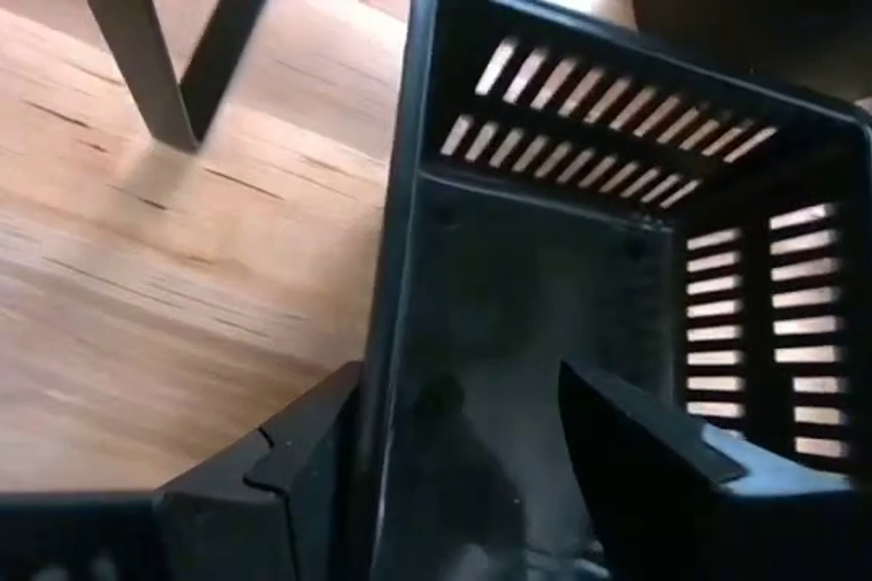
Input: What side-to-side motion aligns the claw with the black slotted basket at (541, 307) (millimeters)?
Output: right 21 mm
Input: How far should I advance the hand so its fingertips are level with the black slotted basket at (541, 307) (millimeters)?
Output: 37 mm
